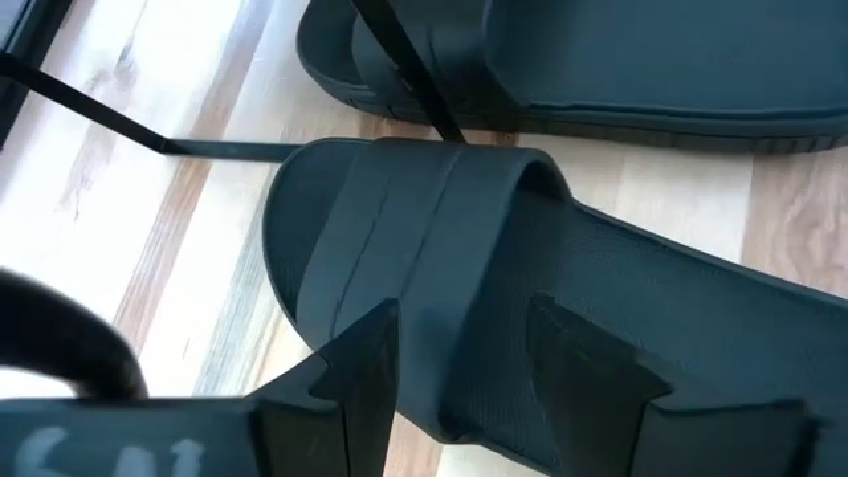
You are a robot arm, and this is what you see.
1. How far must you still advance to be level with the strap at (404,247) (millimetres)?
About 27 millimetres.
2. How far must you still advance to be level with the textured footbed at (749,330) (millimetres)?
About 12 millimetres.
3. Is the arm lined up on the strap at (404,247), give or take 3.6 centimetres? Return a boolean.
True
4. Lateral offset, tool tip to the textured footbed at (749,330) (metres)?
Right: 0.085 metres.
